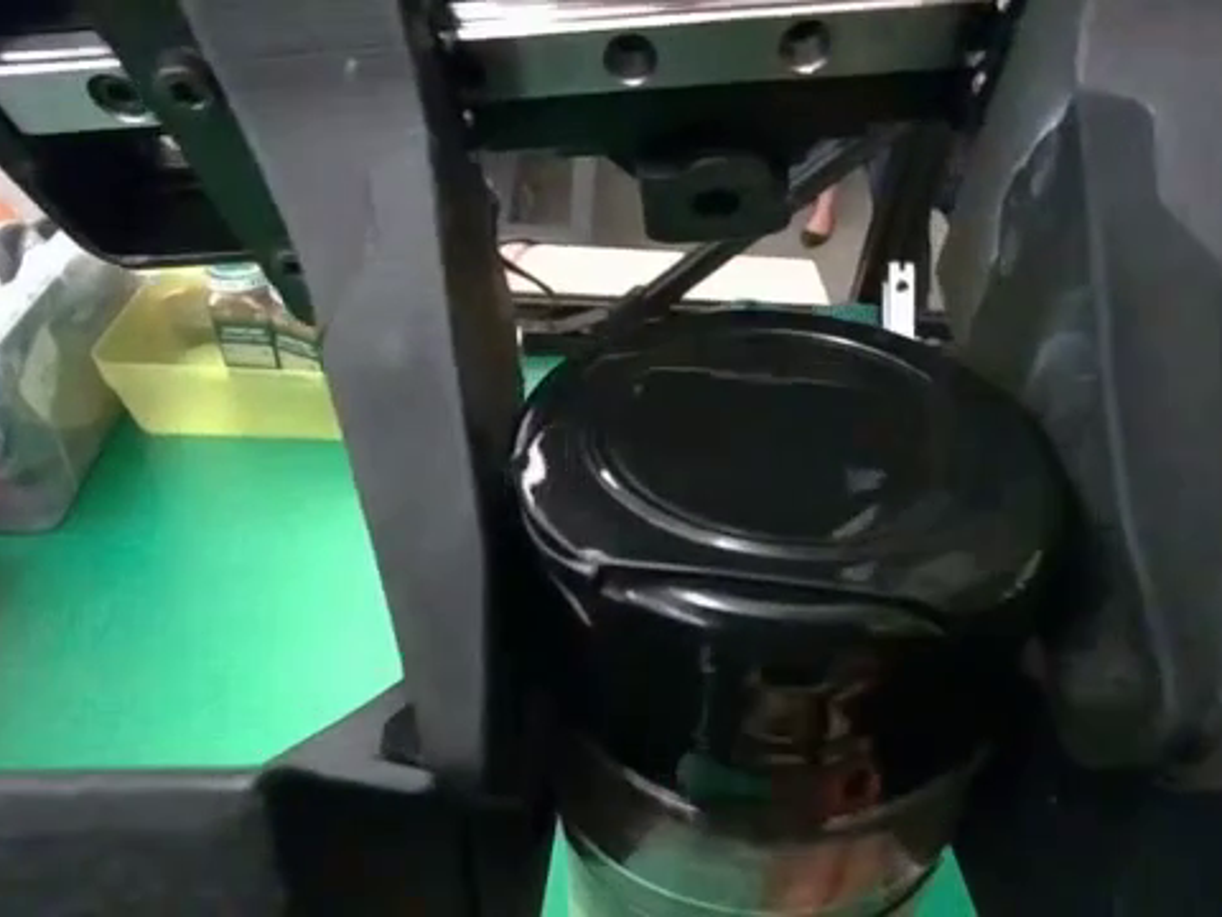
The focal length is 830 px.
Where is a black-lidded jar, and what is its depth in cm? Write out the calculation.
Position in the image: (787, 482)
Edge pixels: (556, 613), (1037, 613)
Size in pixels = 1037 - 556 = 481 px
Actual size ~ 3.7 cm
Depth = focal length * actual size / size in pixels = 830 * 3.7 / 481 = 6.4 cm
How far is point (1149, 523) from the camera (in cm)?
6.0
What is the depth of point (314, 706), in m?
0.452
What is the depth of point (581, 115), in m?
0.104
